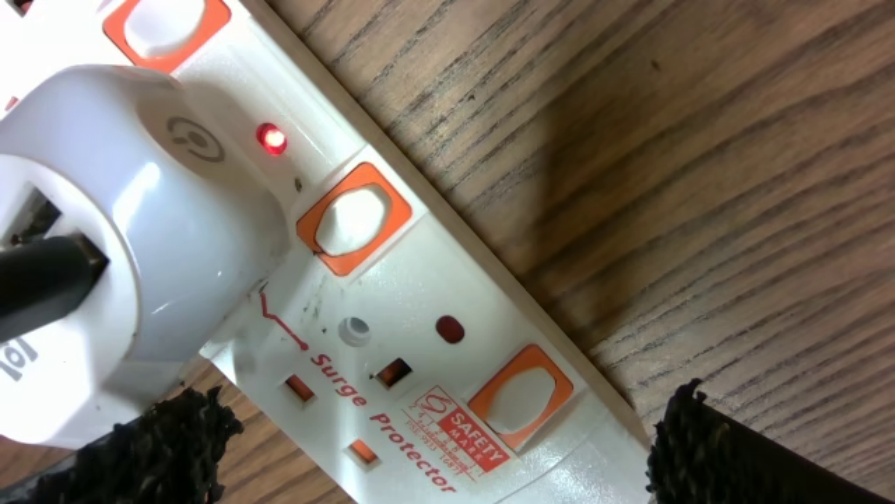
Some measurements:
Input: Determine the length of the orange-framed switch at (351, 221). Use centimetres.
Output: 2.2
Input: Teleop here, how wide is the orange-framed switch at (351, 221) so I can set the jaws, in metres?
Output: 0.016
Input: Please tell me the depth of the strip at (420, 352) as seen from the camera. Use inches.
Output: 4.0
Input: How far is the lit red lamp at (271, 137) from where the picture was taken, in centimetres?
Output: 9.5
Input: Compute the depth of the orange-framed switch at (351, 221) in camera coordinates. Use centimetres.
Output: 9.7
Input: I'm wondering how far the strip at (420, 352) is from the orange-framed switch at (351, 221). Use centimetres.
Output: 3.3
